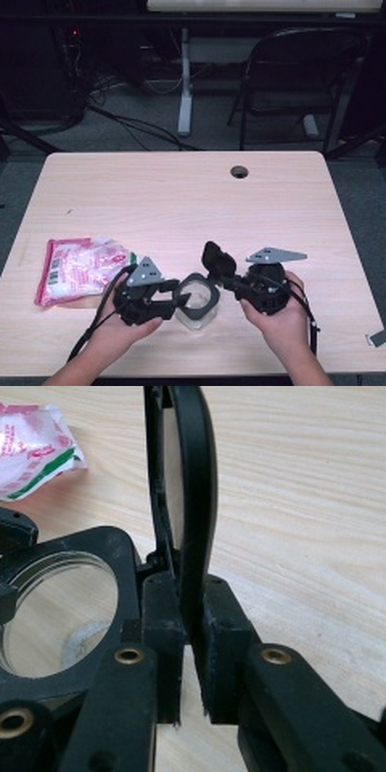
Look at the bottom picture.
<question>The container seen at (55, 619) is how far from the camera? (Unit: m) Digits only.</question>
<answer>0.228</answer>
<question>Can you tell how far the point at (314, 491) is from the camera? (Unit: m) Digits only.</question>
<answer>0.252</answer>
<question>Report the depth value at the point at (98, 685). (Unit: m) Digits only.</question>
<answer>0.060</answer>
<question>How far away from the viewer does the point at (261, 595) sit? (Unit: m) Digits only.</question>
<answer>0.215</answer>
